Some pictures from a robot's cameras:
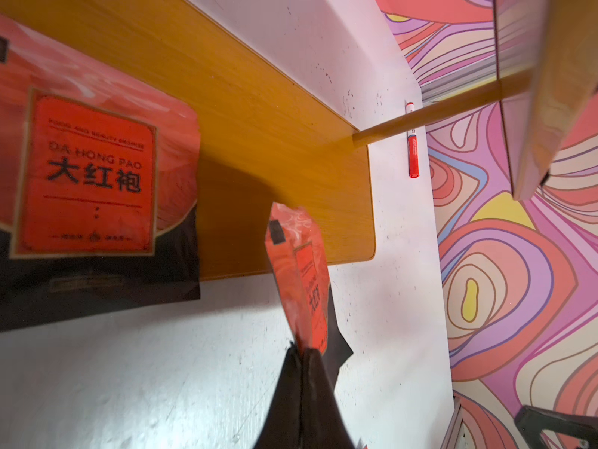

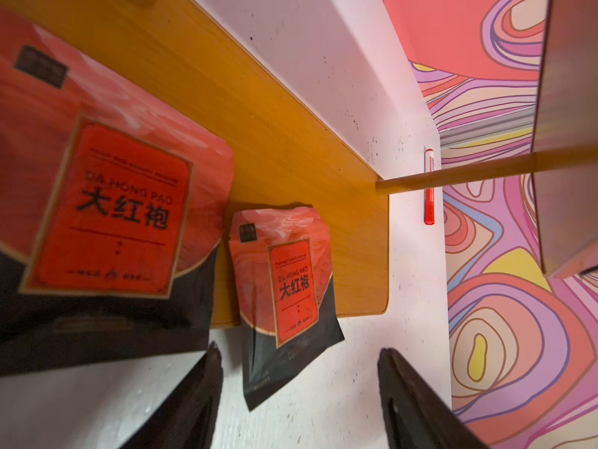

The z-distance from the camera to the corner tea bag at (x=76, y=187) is 7.5 centimeters.
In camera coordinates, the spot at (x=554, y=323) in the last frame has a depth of 49.2 centimeters.
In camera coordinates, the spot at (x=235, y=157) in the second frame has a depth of 12.7 centimeters.
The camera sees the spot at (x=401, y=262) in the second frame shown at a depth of 33.7 centimeters.
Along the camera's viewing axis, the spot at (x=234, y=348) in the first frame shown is 14.1 centimeters out.
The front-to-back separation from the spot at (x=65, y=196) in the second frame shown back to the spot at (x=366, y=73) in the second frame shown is 21.7 centimeters.
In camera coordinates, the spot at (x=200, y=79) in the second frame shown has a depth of 11.5 centimeters.
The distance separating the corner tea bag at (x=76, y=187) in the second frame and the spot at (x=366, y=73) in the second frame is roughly 30.2 centimeters.
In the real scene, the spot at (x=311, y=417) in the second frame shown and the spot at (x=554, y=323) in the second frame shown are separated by 59.2 centimeters, point to point.
